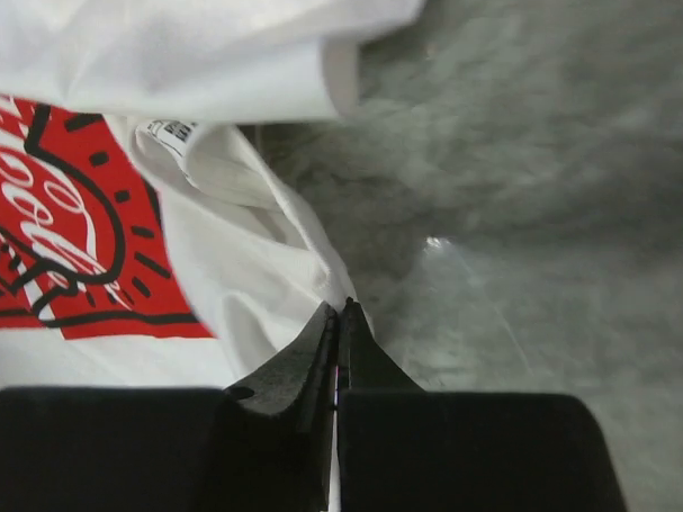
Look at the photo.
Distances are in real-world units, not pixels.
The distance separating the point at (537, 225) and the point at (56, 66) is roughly 20 cm.
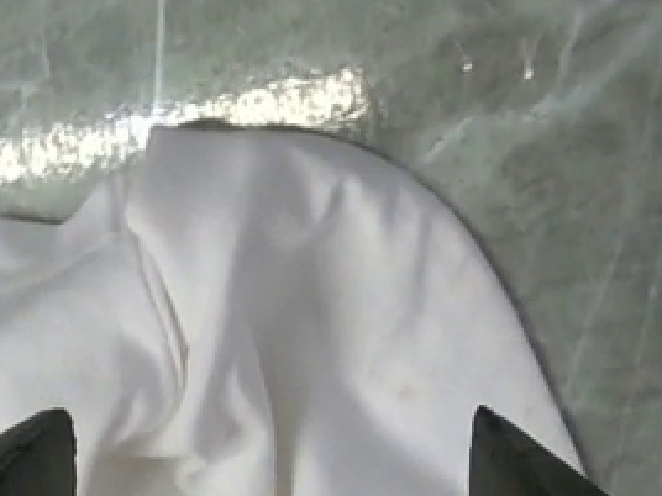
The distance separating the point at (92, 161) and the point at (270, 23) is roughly 6 cm.
